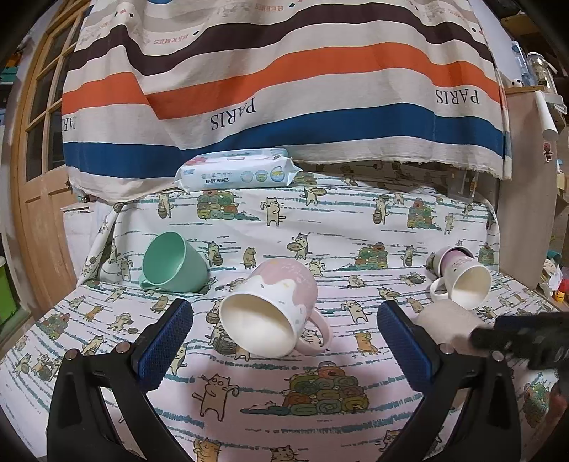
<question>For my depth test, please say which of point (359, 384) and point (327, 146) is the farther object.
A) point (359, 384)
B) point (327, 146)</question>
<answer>B</answer>
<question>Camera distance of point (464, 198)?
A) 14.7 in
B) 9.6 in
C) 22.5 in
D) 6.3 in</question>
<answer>A</answer>
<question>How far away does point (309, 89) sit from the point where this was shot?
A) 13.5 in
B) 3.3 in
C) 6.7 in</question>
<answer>A</answer>
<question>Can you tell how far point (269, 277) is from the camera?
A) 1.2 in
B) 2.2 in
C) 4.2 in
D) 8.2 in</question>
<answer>D</answer>
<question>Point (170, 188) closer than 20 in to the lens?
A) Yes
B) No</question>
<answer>A</answer>
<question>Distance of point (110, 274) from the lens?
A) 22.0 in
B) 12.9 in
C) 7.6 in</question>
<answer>B</answer>
